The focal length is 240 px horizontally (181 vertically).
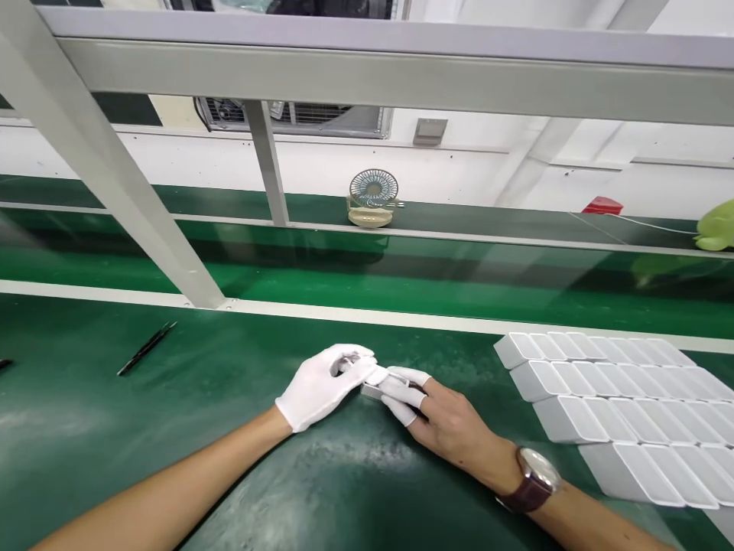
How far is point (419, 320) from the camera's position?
486mm

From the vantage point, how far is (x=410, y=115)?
5.503 feet

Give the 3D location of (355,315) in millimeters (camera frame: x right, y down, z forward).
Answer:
(-25, 109, 495)

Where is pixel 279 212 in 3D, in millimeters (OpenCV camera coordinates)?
(-277, -262, 742)

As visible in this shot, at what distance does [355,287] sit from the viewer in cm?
55.6

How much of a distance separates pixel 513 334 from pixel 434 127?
2018 mm

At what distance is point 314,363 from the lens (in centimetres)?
29.9

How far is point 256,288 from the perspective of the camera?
20.58 inches

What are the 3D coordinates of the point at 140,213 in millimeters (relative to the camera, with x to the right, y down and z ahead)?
(-272, -98, 273)

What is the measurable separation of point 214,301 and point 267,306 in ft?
0.332

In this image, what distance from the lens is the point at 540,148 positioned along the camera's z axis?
169.9 centimetres

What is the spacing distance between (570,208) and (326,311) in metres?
2.517

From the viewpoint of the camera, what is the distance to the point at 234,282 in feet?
1.712

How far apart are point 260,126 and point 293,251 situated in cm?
49.8

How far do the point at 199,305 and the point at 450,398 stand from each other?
1.518ft

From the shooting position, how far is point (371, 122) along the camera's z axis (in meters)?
1.788

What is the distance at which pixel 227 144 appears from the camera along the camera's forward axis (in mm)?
1942
